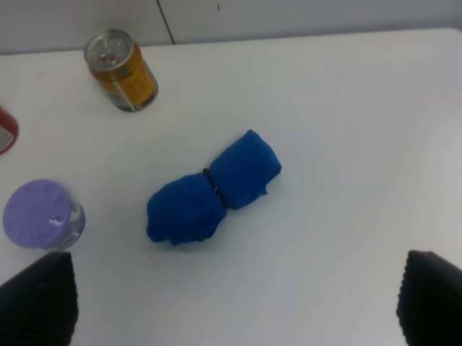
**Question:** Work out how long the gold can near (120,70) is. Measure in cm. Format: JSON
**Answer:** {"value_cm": 10.2}

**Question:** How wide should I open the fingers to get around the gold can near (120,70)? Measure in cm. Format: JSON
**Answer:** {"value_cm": 5.9}

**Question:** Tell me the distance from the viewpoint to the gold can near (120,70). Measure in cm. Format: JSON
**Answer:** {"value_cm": 49.6}

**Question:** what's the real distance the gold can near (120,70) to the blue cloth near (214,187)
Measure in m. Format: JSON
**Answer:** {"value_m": 0.171}

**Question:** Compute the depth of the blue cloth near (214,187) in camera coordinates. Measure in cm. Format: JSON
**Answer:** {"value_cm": 47.0}

